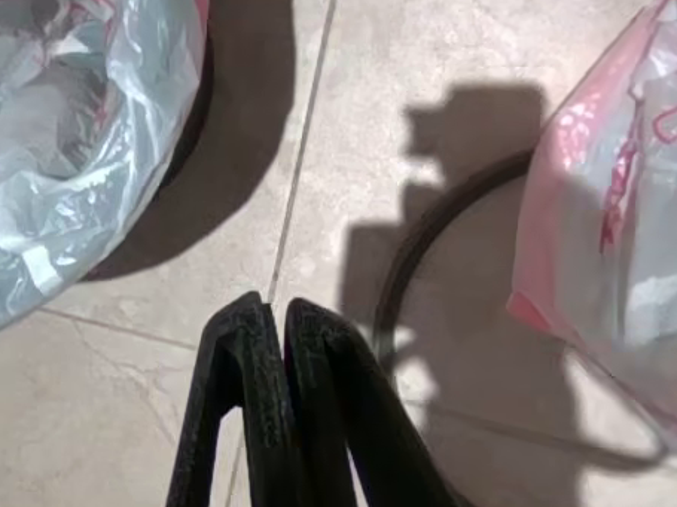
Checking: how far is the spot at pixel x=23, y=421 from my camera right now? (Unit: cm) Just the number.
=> 63.3
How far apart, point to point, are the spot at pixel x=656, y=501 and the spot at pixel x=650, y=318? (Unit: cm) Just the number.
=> 18.0
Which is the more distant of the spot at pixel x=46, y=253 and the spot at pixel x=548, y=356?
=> spot at pixel x=548, y=356
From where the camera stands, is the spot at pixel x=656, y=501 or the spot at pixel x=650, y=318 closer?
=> spot at pixel x=650, y=318
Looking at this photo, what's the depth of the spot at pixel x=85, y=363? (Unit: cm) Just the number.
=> 62.3
